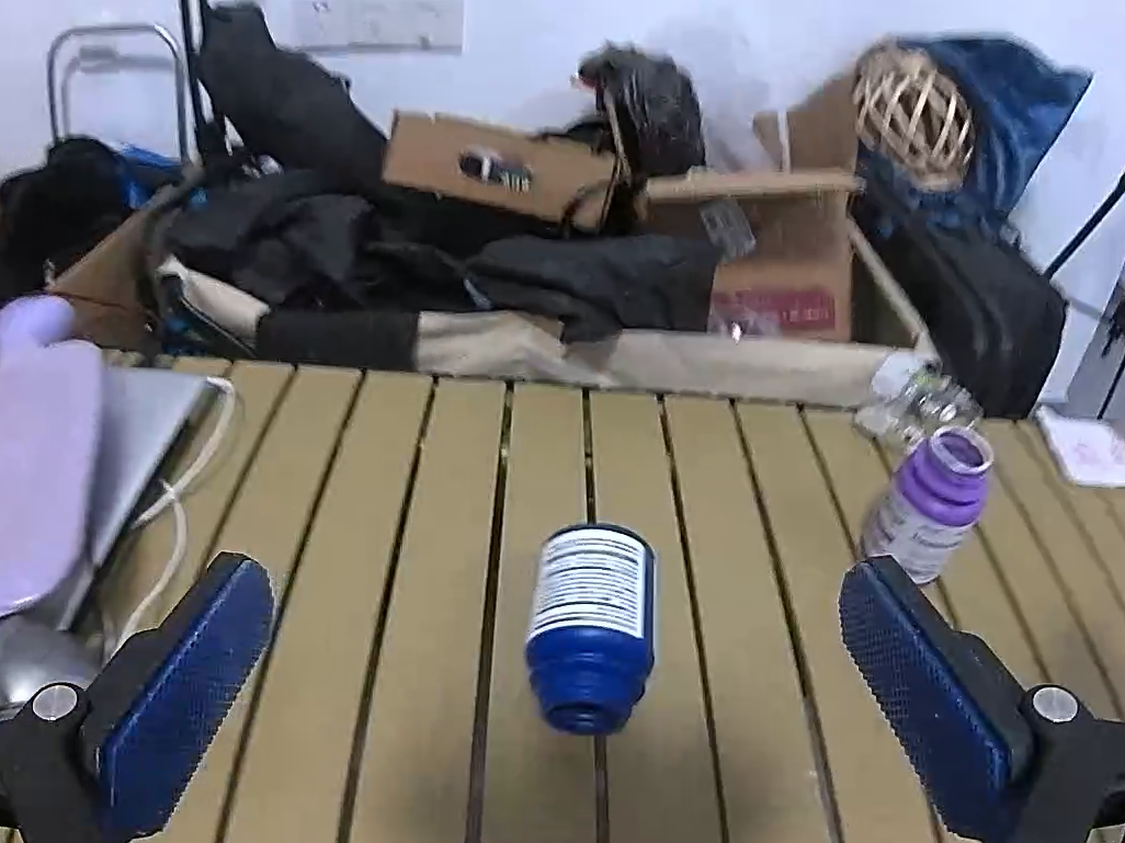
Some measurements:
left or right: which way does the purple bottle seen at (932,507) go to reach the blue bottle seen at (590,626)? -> left
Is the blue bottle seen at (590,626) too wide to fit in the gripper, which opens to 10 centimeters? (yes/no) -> no
